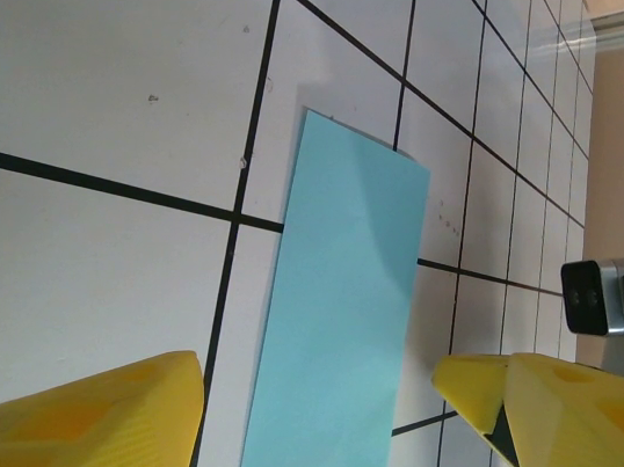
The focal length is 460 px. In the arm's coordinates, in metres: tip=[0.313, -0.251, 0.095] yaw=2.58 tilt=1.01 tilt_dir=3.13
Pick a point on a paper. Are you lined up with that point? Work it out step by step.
Paper: pixel (341, 309)
Going straight down, the gripper lands at: (136, 315)
Gap right in the image: about 0.102 m
Gap up in the image: about -0.015 m
Image right, in the arm's axes = (cos(yaw), sin(yaw)) = (cos(2.58), sin(2.58)) = (-0.846, 0.533)
Image up, in the arm's axes = (-sin(yaw), cos(yaw)) = (-0.533, -0.846)
Move = gap right * image right + gap up * image up = 0.102 * (-0.846, 0.533) + (-0.015) * (-0.533, -0.846) = (-0.078, 0.067) m
Target = tip + move = (0.313, -0.251) + (-0.078, 0.067) = (0.235, -0.184) m
Length of the move = sqrt((-0.078)^2 + 0.067^2) = 0.103 m
Lined up (within 0.02 m)? 0.103 >= 0.02, so no
